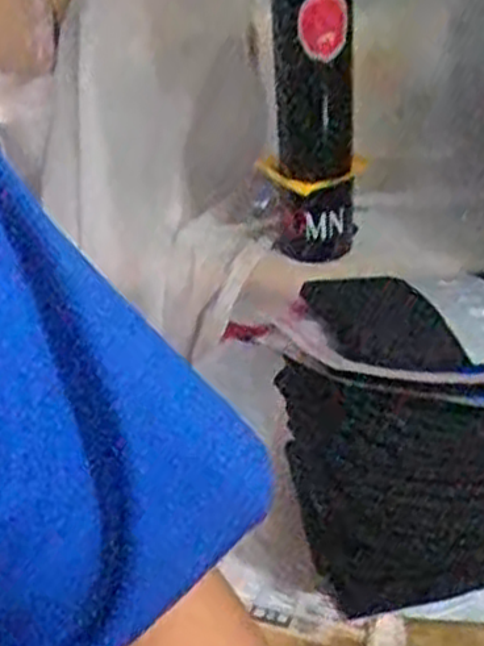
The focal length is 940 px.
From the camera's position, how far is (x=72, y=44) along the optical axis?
47.74 inches

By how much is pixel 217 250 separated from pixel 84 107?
0.260 m

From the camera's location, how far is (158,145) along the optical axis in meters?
1.178

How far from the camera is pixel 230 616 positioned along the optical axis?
340mm

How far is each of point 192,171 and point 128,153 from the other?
9.4 cm

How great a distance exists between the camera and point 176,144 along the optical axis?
46.07 inches

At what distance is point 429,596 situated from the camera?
0.862m

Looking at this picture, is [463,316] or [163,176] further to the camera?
[163,176]

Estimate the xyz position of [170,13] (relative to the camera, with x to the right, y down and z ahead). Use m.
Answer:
(-0.082, -0.348, 1.099)

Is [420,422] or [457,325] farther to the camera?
[457,325]

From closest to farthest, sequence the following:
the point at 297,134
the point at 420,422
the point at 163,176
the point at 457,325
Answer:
1. the point at 420,422
2. the point at 457,325
3. the point at 297,134
4. the point at 163,176

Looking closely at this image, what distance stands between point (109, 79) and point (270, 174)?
0.243m

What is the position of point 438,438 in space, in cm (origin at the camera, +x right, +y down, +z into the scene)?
(15.8, 9.3, 75.7)

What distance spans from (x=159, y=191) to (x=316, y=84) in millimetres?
272

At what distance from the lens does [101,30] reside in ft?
3.839

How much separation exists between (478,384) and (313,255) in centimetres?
41.7

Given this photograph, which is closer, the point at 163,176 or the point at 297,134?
the point at 297,134

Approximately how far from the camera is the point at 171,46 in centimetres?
112.0

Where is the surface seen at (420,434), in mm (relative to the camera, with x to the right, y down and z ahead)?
(144, 91, 759)

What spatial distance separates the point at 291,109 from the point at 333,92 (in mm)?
74

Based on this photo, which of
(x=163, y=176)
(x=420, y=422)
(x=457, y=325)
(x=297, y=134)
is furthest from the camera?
(x=163, y=176)

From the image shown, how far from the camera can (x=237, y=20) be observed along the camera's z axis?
1.048m

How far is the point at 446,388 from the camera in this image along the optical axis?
29.53 inches
